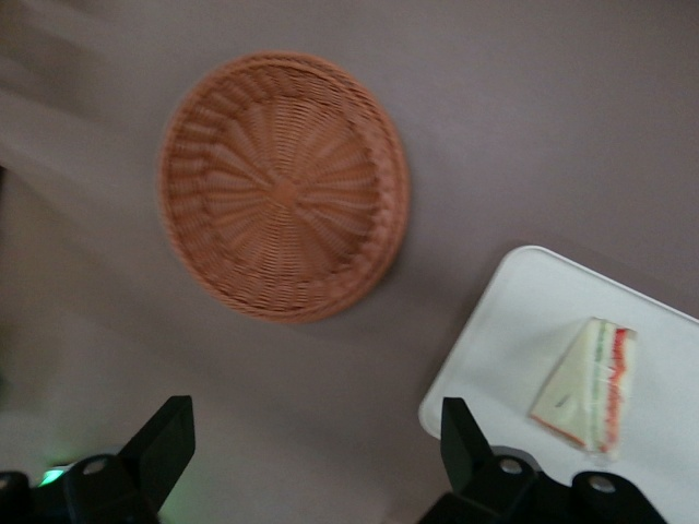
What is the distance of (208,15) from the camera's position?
497 millimetres

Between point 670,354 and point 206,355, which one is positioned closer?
point 670,354

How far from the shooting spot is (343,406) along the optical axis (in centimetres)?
55.5

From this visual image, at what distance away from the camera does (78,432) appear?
0.660m

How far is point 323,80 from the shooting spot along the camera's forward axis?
43.2cm

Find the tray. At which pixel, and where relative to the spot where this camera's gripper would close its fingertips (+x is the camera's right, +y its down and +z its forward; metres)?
(508, 349), offset (0.194, 0.044, 0.331)

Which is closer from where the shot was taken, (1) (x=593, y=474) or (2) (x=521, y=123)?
(1) (x=593, y=474)

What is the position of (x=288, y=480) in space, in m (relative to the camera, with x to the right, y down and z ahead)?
(-0.090, 0.301, 0.594)

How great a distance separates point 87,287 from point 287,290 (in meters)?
0.316

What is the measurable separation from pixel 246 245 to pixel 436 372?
0.927 ft

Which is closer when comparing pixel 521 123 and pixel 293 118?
pixel 521 123

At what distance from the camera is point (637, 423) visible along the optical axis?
480 mm

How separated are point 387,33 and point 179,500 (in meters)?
0.706

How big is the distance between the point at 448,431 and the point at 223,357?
0.495 metres

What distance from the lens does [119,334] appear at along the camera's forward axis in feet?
1.998

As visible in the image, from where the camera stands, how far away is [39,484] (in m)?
0.692

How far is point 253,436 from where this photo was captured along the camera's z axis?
0.593 m

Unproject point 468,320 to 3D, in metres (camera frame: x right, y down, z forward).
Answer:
(0.136, 0.062, 0.499)
